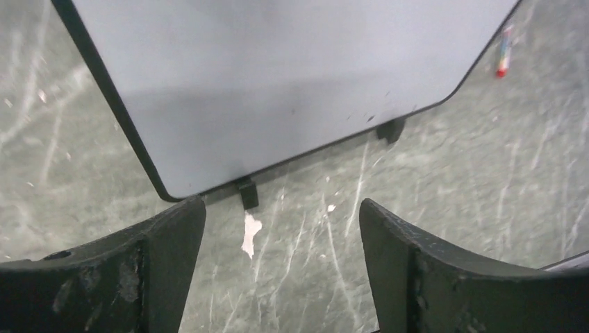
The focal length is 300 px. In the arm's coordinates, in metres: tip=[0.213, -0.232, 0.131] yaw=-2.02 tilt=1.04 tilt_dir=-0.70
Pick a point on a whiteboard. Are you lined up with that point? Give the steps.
Whiteboard: pixel (242, 81)
Spot straight below the gripper: (232, 201)
Offset right in the picture ≈ -0.019 m, ignoring height (the point only appears right of the landing spot because of the viewpoint)
Offset up in the picture ≈ 0.064 m
Picture right, in the arm's axes = (cos(yaw), sin(yaw)) = (cos(-2.02), sin(-2.02)) = (-0.434, -0.901)
Picture up, in the arm's axes = (-sin(yaw), cos(yaw)) = (0.901, -0.434)
Move = offset right × picture right + offset up × picture up = -0.019 × (-0.434, -0.901) + 0.064 × (0.901, -0.434) = (0.066, -0.011) m
Target = tip + move = (0.213, -0.232) + (0.066, -0.011) = (0.279, -0.243) m
Length of the move = √(0.066² + (-0.011)²) = 0.067 m
Lined up (within 0.02 m)? 0.067 ≥ 0.02, so no
